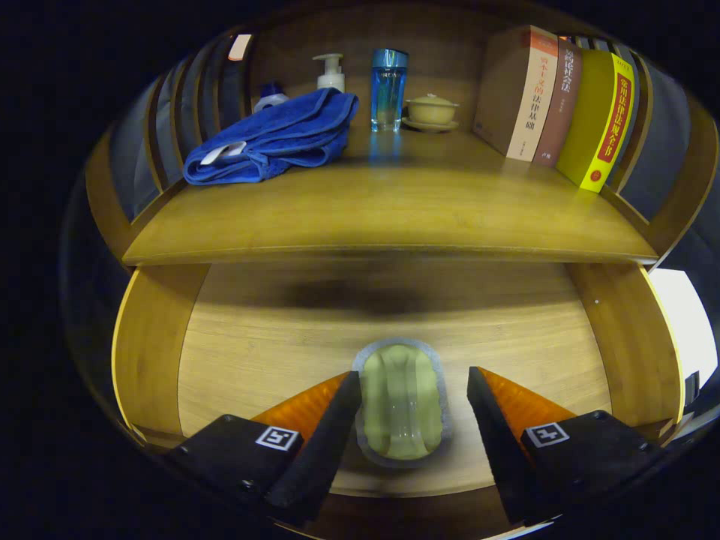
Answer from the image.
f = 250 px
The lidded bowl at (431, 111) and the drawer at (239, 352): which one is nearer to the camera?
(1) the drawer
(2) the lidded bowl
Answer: (1)
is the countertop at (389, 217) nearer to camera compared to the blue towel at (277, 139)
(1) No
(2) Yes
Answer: (2)
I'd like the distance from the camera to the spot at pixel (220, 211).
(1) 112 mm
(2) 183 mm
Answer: (2)
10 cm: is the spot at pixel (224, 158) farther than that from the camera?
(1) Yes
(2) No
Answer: (1)
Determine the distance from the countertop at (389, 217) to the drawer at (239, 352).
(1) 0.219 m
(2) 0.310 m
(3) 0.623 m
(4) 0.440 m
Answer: (1)
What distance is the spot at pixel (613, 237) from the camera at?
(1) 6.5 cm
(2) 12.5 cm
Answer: (2)
